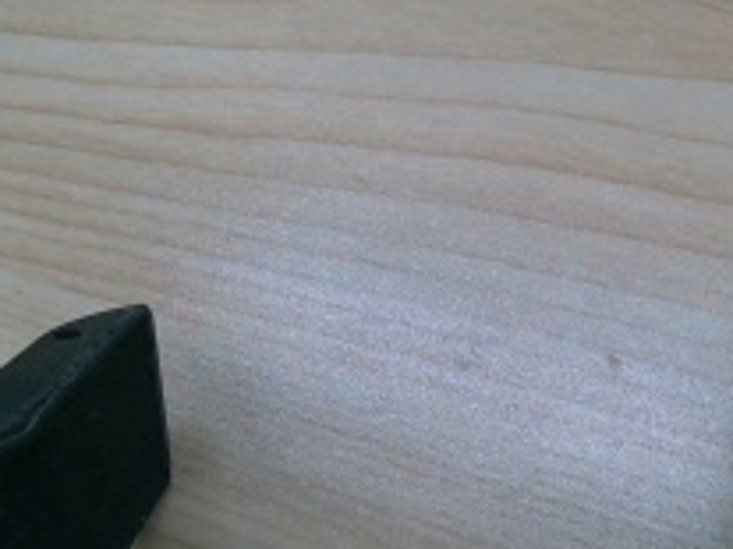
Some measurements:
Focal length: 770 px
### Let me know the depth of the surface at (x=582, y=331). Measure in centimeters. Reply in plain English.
In camera coordinates, the surface at (x=582, y=331) has a depth of 10.6 centimeters.

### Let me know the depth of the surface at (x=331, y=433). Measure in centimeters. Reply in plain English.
In camera coordinates, the surface at (x=331, y=433) has a depth of 10.2 centimeters.

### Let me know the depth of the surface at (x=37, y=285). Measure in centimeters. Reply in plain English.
In camera coordinates, the surface at (x=37, y=285) has a depth of 11.6 centimeters.

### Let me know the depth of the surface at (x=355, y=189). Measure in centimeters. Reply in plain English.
In camera coordinates, the surface at (x=355, y=189) has a depth of 12.1 centimeters.

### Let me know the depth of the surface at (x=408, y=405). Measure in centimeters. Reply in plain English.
In camera coordinates, the surface at (x=408, y=405) has a depth of 10.3 centimeters.

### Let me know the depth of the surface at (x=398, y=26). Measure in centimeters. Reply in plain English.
In camera coordinates, the surface at (x=398, y=26) has a depth of 13.7 centimeters.

